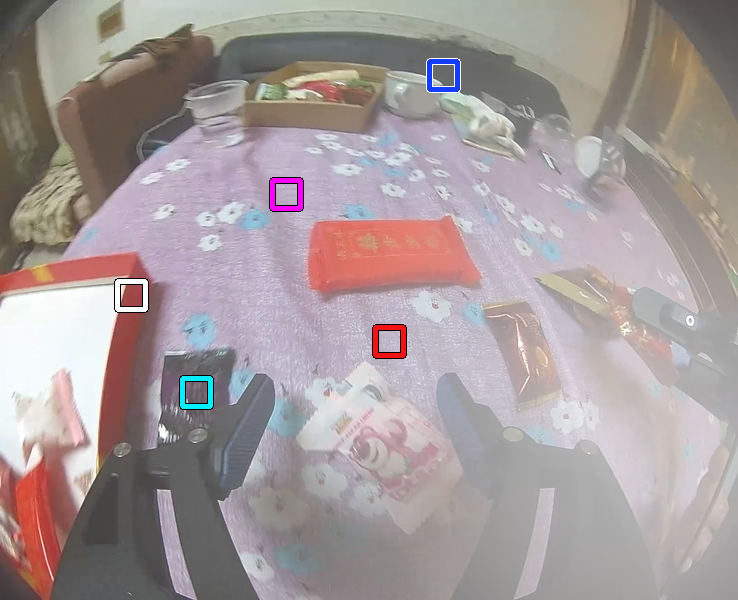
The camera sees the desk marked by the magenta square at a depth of 0.22 m.
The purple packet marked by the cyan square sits 0.12 m from the camera.
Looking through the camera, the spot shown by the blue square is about 0.93 m away.
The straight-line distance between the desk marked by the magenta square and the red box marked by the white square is 0.14 m.
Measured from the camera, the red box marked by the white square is 0.13 m away.
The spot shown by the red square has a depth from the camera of 0.16 m.
